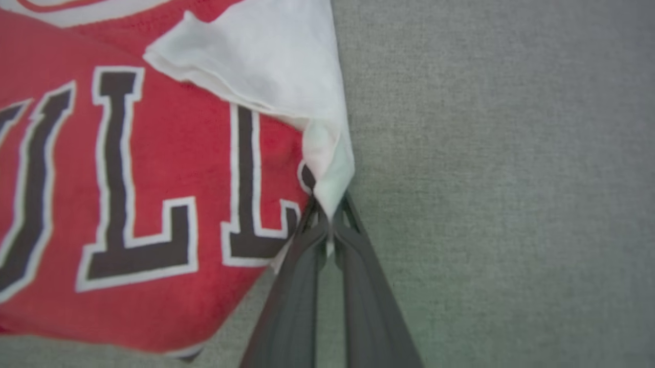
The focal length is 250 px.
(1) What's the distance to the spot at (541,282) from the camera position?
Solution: It's about 11.2cm away.
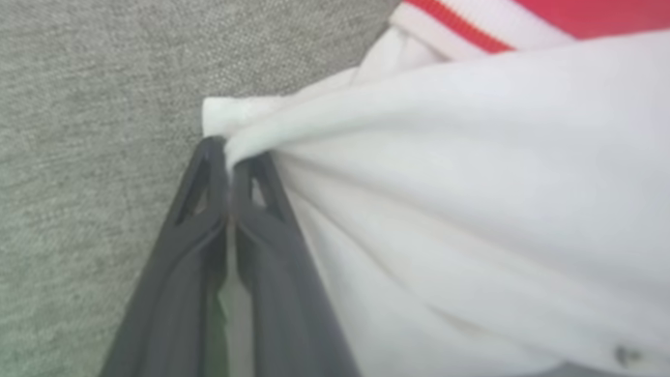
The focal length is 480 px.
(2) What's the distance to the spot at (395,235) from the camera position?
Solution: It's about 9.1cm away.
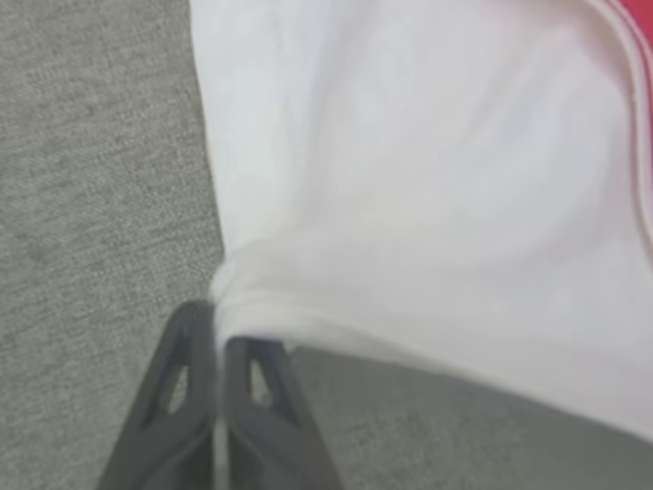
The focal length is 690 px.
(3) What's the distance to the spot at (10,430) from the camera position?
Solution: It's about 12.6cm away.
